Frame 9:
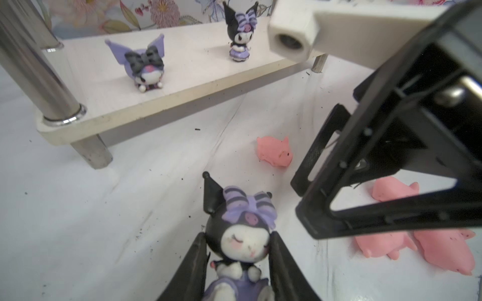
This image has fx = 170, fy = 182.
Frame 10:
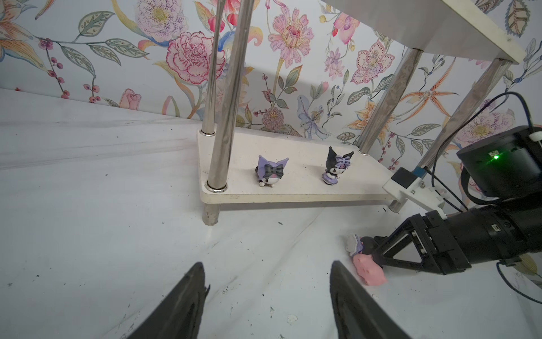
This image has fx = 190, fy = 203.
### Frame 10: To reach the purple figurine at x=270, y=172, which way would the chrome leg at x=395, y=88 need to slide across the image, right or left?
left

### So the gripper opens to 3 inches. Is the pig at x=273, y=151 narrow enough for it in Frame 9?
yes

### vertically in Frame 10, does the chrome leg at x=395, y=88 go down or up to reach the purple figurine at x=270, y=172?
down

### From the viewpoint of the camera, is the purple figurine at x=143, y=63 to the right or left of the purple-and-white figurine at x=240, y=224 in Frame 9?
left

